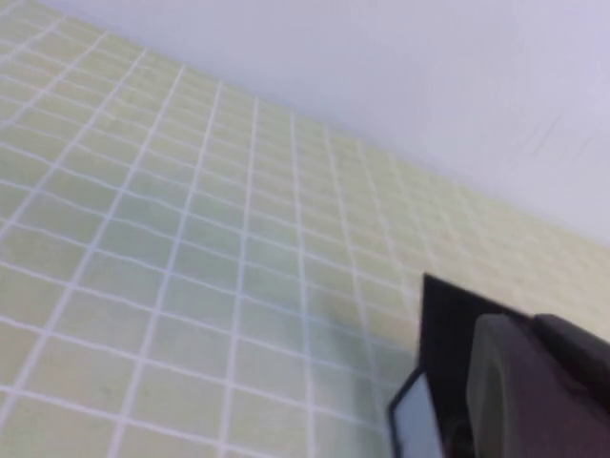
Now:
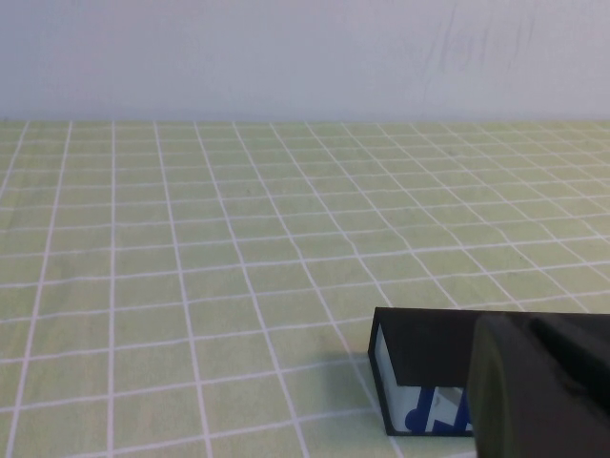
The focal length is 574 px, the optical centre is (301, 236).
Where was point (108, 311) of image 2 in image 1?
[173, 238]
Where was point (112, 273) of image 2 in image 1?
[186, 208]
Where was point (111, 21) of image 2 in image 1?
out of view
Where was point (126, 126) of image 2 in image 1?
[231, 89]
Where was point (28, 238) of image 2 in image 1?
[121, 147]
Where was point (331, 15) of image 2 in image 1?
[455, 68]
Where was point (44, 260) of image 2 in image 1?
[130, 171]
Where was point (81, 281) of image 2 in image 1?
[157, 204]
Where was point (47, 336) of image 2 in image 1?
[115, 236]
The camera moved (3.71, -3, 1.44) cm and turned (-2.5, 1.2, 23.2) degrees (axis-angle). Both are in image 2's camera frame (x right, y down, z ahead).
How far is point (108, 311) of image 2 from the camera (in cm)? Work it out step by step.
Match in image 1: (173, 238)
Lens distortion: small
With the camera's turn undone = (173, 238) rotated by (2.5, -1.2, -23.2) degrees = (167, 266)
Parallax in x = 167 − 108 = 59 px
Pixels from centre = 167 − 301 = -134 px
Depth = (focal length × move right − pixels from centre × move ahead) ÷ parallax = (574 × 3.71 − (-134) × 1.44) ÷ 59 = (2129.54 − (-192.96)) ÷ 59 = 2322.5 ÷ 59 = 39.4 cm
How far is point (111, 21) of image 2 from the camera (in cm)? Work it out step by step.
Match in image 1: out of view, so can't triangulate
Estimated depth ≈ 65.5 cm
